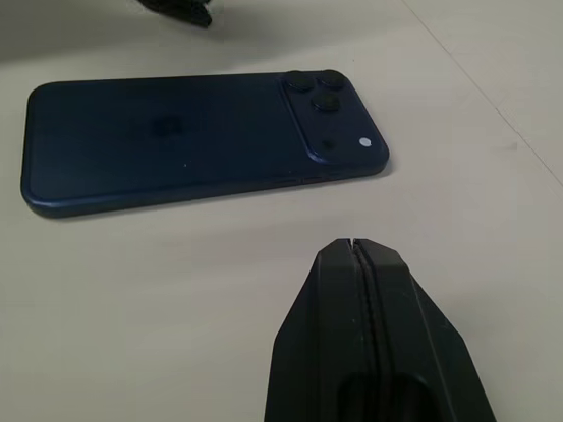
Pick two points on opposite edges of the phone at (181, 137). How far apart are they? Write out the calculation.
Physical size ≈ 15.6 cm
Opposite edges: (24, 152), (372, 121)
Size in the image = √((372 - 24)² + (152 - 121)²) = 349 px
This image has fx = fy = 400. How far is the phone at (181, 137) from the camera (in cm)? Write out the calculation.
Depth = focal length × physical size / size in the image = 400 × 15.6 / 349 = 17.9 cm
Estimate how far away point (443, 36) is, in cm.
28.4
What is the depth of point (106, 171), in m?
0.165
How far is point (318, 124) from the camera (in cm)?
20.0
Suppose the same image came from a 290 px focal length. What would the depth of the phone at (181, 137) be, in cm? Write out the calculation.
Depth = focal length × physical size / size in the image = 290 × 15.6 / 349 = 13.0 cm
